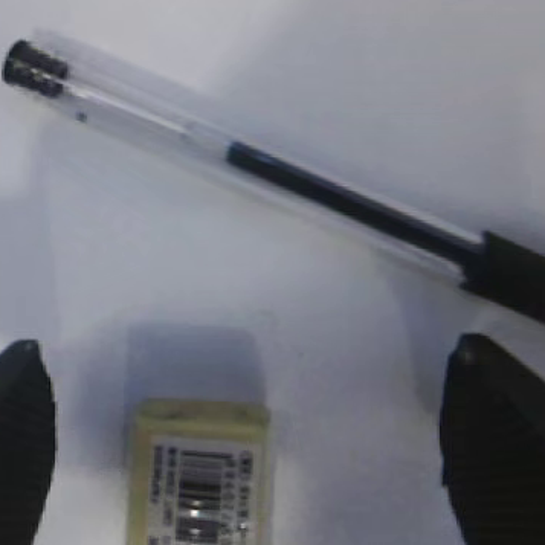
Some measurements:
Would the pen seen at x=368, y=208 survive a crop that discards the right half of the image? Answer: No
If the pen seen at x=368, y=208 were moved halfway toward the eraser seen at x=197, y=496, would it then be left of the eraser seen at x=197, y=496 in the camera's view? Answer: No
